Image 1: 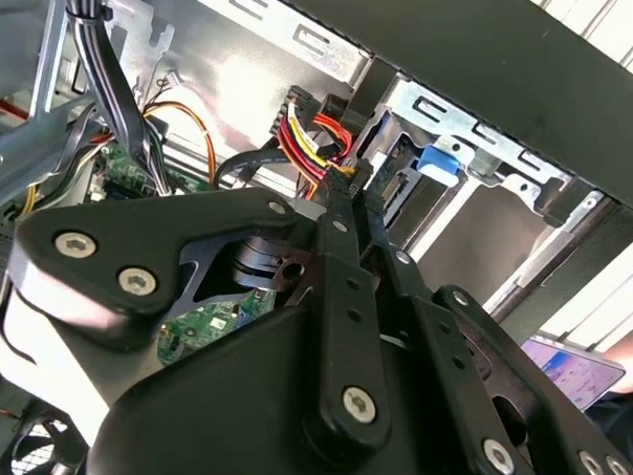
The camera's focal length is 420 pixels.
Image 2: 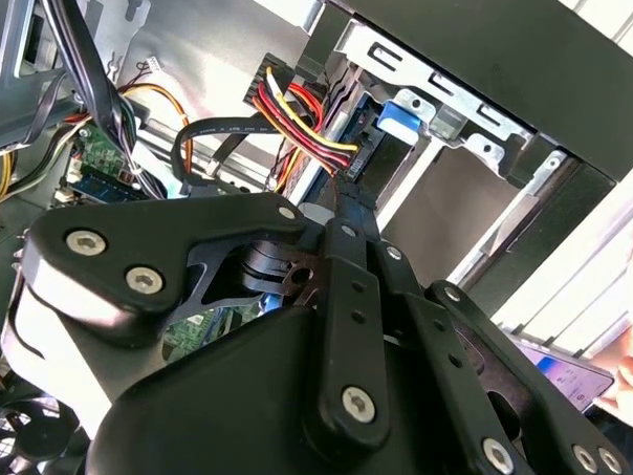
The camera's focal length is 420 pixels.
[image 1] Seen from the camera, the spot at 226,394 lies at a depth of 0.064 m.
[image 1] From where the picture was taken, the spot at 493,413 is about 0.075 m away.
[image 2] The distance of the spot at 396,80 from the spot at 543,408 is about 0.112 m.
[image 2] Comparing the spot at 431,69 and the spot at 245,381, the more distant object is the spot at 431,69.
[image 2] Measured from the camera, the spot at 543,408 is 0.090 m away.
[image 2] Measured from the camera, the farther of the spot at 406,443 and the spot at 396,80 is the spot at 396,80.
